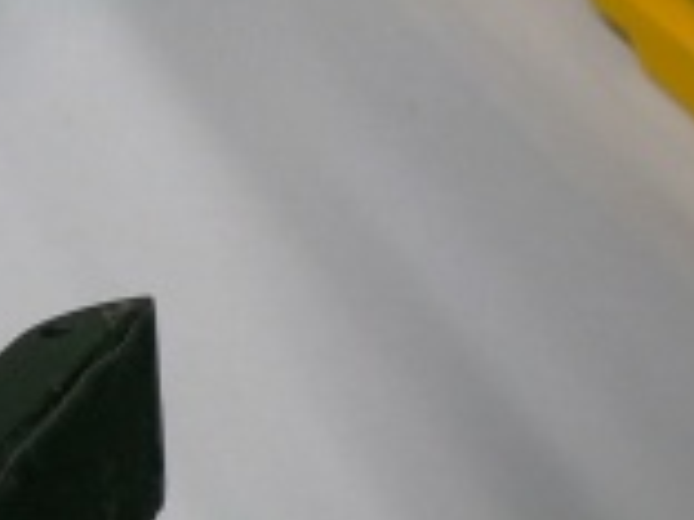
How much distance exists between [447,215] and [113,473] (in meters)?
0.188

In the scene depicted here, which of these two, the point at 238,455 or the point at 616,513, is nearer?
the point at 616,513

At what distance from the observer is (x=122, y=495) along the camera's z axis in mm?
89

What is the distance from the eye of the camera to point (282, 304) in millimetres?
258

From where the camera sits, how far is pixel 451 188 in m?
0.270

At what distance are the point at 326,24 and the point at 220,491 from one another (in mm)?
152

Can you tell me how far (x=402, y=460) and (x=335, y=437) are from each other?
0.057 ft

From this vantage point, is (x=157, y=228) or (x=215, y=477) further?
(x=157, y=228)

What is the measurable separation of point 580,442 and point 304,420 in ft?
0.222

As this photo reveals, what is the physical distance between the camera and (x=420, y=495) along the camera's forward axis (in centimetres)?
22.6

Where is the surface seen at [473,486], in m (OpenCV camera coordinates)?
(0.030, 0.054, 0.226)

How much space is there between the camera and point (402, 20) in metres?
0.305

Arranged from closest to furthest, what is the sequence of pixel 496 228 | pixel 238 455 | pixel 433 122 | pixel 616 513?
pixel 616 513 → pixel 238 455 → pixel 496 228 → pixel 433 122

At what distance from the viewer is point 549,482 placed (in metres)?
0.223

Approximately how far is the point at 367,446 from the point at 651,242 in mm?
93

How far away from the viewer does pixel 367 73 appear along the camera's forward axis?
11.64 inches

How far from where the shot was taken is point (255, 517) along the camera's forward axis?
0.753ft

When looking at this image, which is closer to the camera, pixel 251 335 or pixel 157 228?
pixel 251 335

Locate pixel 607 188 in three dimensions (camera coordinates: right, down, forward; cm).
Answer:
(7.2, -2.0, 26.3)

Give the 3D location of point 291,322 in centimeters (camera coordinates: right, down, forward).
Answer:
(-1.4, 1.6, 25.5)

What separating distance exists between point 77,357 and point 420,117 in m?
0.210

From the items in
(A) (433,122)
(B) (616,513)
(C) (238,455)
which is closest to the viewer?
(B) (616,513)

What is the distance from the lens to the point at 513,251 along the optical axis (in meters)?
0.256
